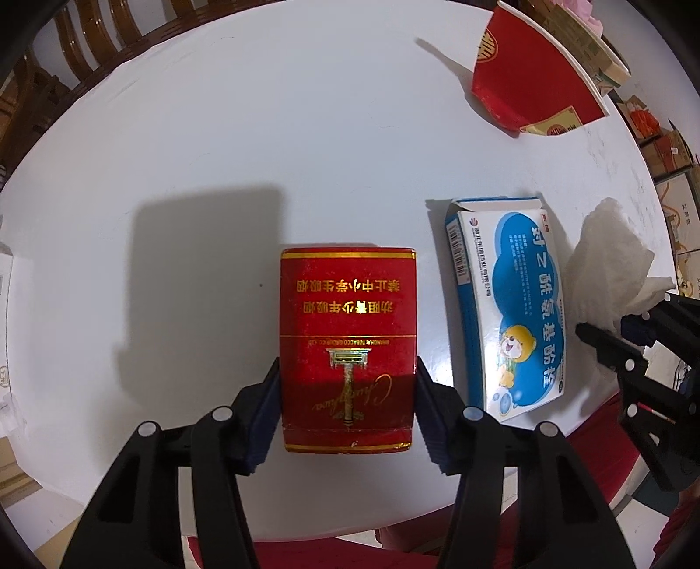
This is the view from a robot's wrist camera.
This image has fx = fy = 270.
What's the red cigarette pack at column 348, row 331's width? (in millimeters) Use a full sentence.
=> The width across the red cigarette pack at column 348, row 331 works out to 54mm.
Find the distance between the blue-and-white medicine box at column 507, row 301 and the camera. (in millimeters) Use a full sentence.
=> The distance from the camera to the blue-and-white medicine box at column 507, row 301 comes out to 117mm.
